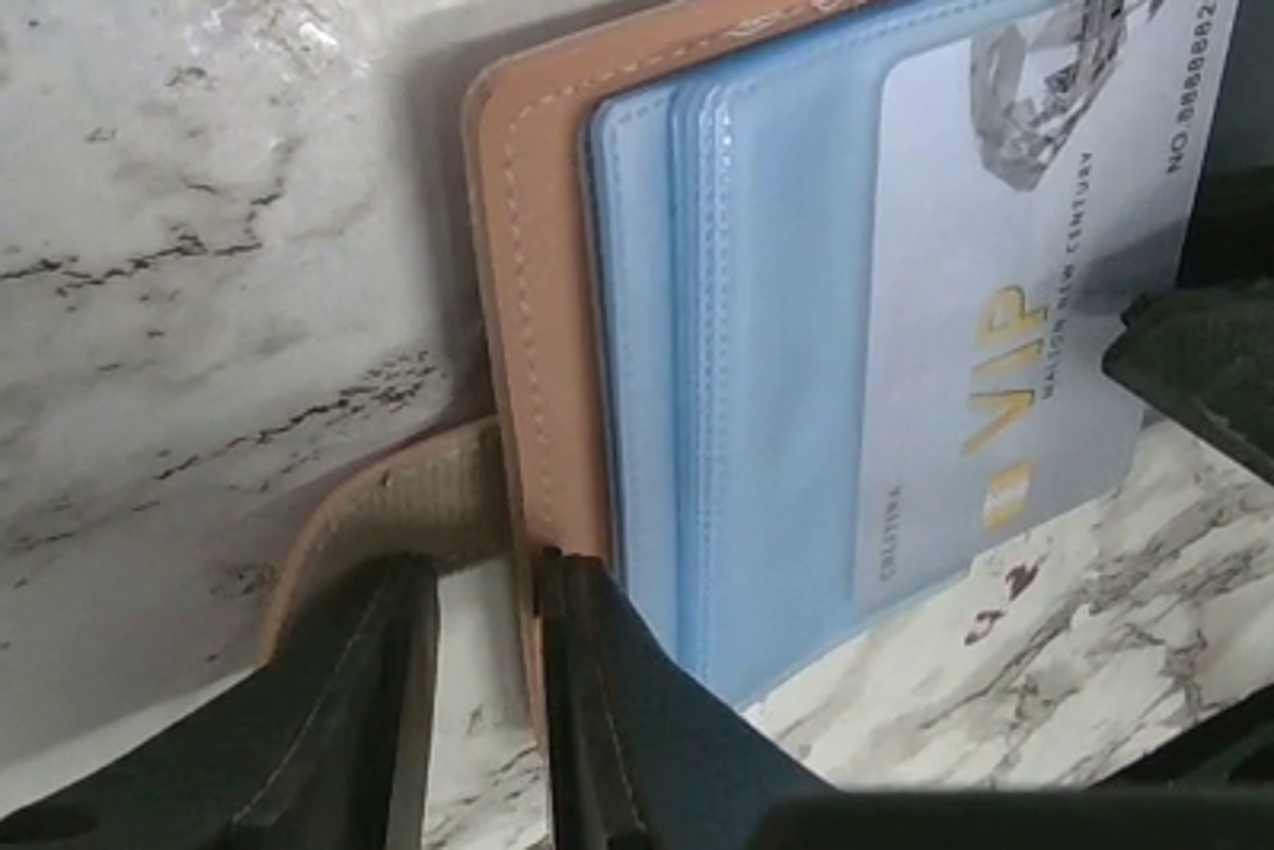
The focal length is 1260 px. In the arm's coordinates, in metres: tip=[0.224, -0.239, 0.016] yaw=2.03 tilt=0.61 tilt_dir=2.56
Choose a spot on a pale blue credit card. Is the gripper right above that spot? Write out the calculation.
Pale blue credit card: pixel (1036, 139)
Where the gripper would land: (455, 550)
Error right in the image: about 0.072 m
Error up in the image: about 0.044 m
Image right, in the arm's axes = (cos(yaw), sin(yaw)) = (cos(2.03), sin(2.03)) = (-0.443, 0.896)
Image up, in the arm's axes = (-sin(yaw), cos(yaw)) = (-0.896, -0.443)
Move = error right * image right + error up * image up = 0.072 * (-0.443, 0.896) + 0.044 * (-0.896, -0.443) = (-0.071, 0.045) m
Target = tip + move = (0.224, -0.239) + (-0.071, 0.045) = (0.153, -0.194) m
Distance to move = sqrt((-0.071)^2 + 0.045^2) = 0.084 m
Lined up (within 0.02 m)? 0.084 >= 0.02, so no
